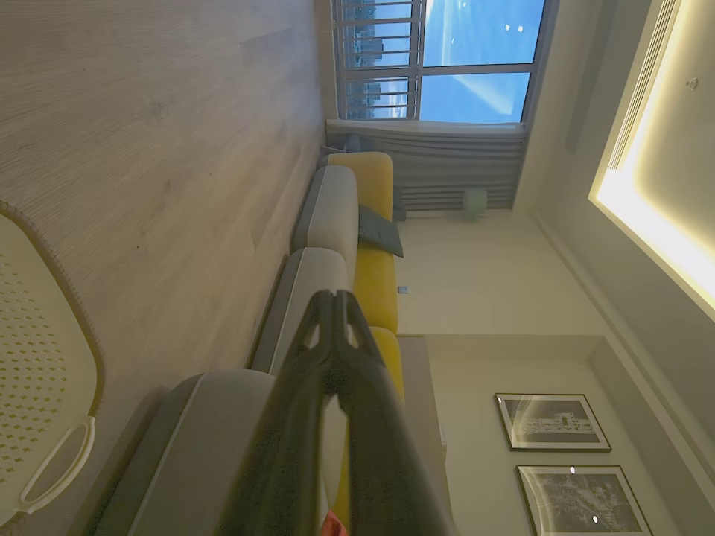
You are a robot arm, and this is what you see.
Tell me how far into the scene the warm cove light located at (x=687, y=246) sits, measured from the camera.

About 259.4 centimeters

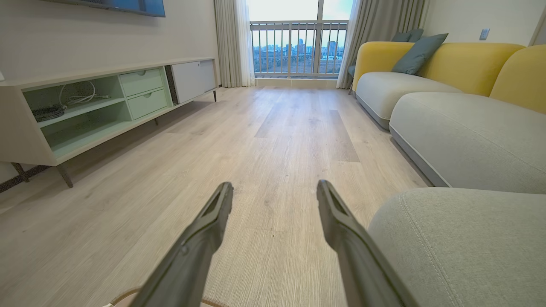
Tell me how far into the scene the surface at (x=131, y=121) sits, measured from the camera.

About 145.5 centimeters

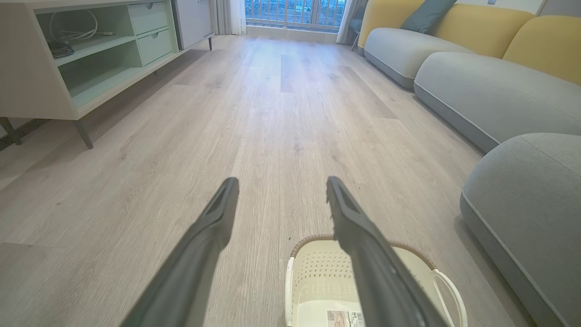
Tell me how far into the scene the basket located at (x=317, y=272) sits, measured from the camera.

About 53.0 centimeters

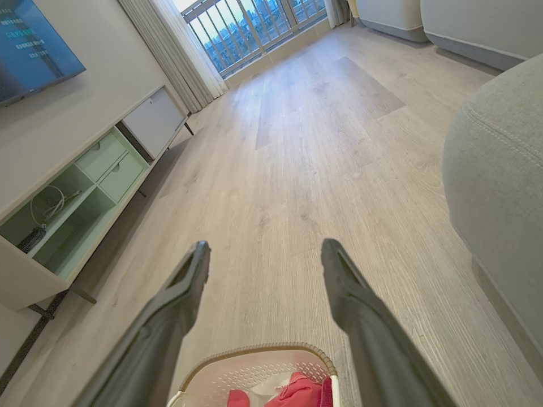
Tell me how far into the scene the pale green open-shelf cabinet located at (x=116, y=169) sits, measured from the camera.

About 165.3 centimeters

